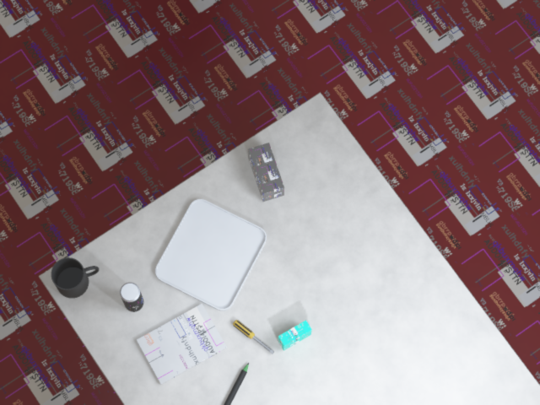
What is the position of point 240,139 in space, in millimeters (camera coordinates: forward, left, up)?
(4733, 97, 210)

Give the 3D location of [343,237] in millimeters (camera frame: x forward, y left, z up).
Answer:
(3872, -202, -96)

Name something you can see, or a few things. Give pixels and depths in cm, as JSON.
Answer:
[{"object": "book", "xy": [181, 343], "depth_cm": 377.6}, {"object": "mug", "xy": [71, 277], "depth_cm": 383.2}]

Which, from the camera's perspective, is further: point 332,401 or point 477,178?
point 477,178

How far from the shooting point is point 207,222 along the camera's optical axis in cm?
387.9

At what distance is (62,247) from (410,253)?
130.7cm

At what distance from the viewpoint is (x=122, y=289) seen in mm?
3690

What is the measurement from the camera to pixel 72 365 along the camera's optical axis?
4.515 m

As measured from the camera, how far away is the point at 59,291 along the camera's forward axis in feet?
12.437

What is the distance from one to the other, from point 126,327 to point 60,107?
1209 millimetres

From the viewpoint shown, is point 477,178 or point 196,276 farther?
point 477,178

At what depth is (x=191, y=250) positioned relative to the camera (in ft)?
12.652

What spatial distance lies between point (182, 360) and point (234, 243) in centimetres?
35.1

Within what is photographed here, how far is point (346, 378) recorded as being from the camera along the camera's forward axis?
148.16 inches

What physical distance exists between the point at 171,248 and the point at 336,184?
0.488 m

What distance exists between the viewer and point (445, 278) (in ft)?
12.602

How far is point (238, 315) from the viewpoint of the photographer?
3810 millimetres
